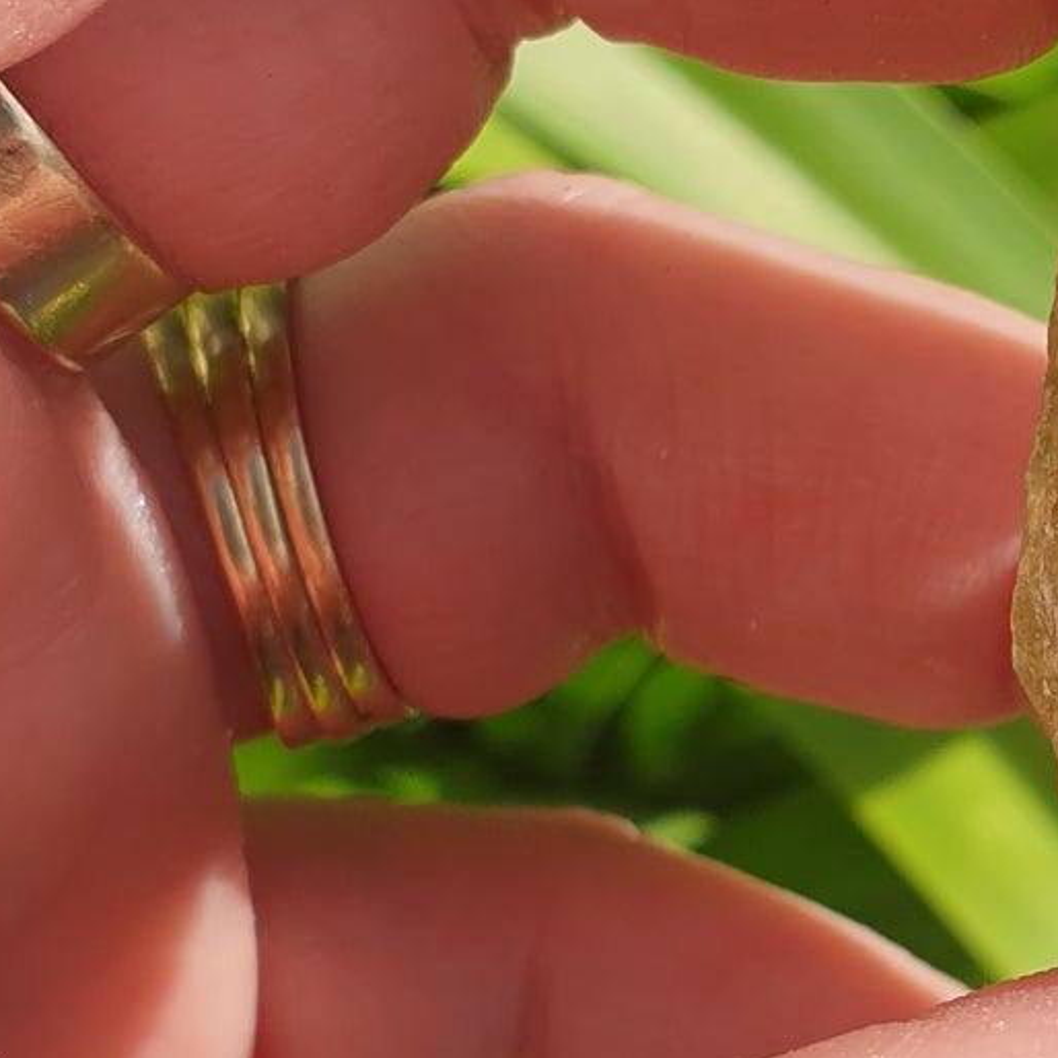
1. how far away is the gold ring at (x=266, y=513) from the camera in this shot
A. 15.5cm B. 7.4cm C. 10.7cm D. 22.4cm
A.
